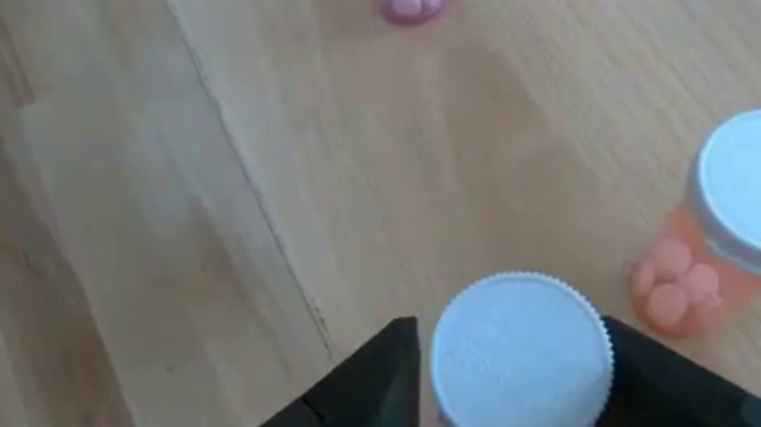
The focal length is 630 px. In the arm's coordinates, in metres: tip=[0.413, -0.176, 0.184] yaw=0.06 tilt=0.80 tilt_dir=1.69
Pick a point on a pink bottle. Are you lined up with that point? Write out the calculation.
Pink bottle: pixel (520, 366)
Going straight down, the gripper lands at: (512, 338)
Gap right in the image ~ 0.000 m
Gap up in the image ~ -0.010 m
Image right, in the arm's axes = (cos(yaw), sin(yaw)) = (cos(0.06), sin(0.06)) = (0.998, 0.060)
Image up, in the arm's axes = (-sin(yaw), cos(yaw)) = (-0.060, 0.998)
Move = gap right * image right + gap up * image up = 0.000 * (0.998, 0.060) + (-0.010) * (-0.060, 0.998) = (0.001, -0.010) m
Target = tip + move = (0.413, -0.176) + (0.001, -0.010) = (0.414, -0.186) m
Distance to move = sqrt(0.001**2 + (-0.010)**2) = 0.010 m
Lined up (within 0.02 m)? 0.010 < 0.02, so yes
